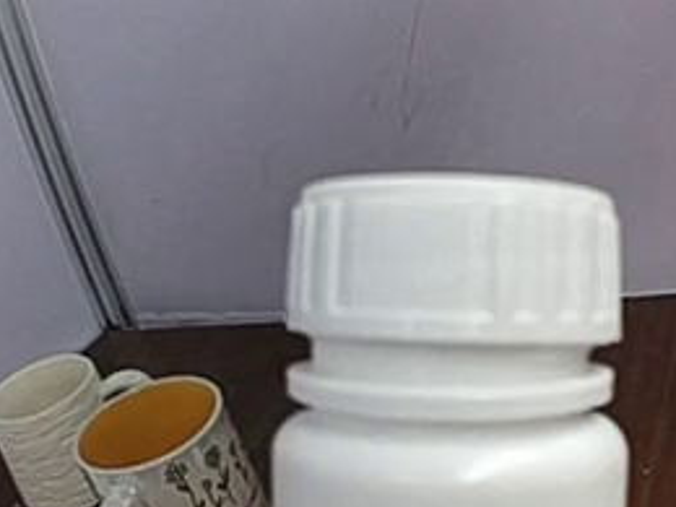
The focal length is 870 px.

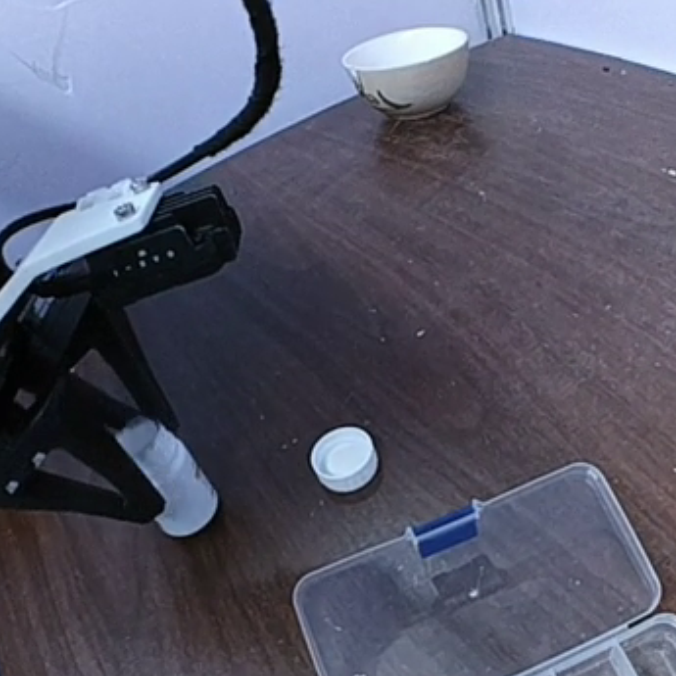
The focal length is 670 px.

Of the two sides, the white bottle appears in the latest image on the left.
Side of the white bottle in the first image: right.
